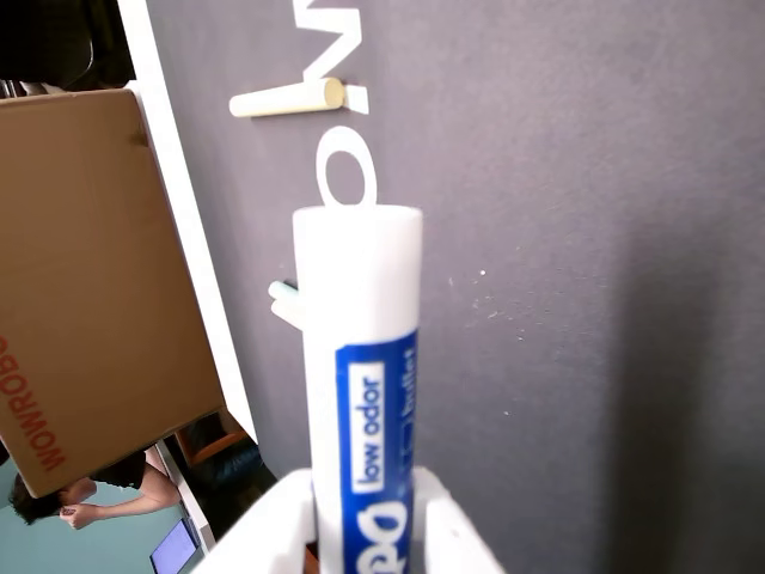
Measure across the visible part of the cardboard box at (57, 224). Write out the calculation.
Physical size: about 40.1 cm
Edges: (21, 98), (124, 457)
Size in the image = sqrt((124 - 21)^2 + (457 - 98)^2) = 373 px
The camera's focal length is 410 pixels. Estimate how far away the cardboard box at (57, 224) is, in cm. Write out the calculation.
Depth = focal length * physical size / size in the image = 410 * 40.1 / 373 = 44.1 cm
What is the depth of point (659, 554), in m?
0.11
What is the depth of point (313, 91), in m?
0.15
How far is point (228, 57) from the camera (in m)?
0.20
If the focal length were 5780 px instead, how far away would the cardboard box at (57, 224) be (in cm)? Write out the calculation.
Depth = focal length * physical size / size in the image = 5780 * 40.1 / 373 = 621.4 cm
